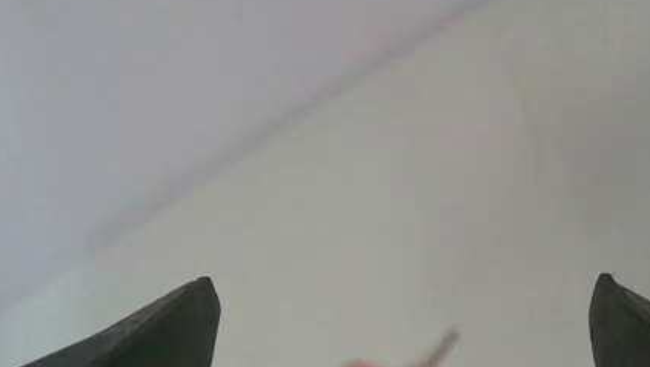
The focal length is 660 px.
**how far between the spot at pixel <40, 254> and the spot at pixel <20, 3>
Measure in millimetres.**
Around 309 mm

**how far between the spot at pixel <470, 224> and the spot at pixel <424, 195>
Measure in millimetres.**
Around 52 mm

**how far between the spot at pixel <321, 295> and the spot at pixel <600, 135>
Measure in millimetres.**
Around 223 mm

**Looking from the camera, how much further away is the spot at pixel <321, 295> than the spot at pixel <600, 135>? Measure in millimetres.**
Around 84 mm

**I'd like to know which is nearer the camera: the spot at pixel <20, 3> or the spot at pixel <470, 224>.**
The spot at pixel <470, 224>

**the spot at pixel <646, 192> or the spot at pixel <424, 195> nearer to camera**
The spot at pixel <646, 192>

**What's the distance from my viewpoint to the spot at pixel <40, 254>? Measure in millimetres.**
Around 760 mm

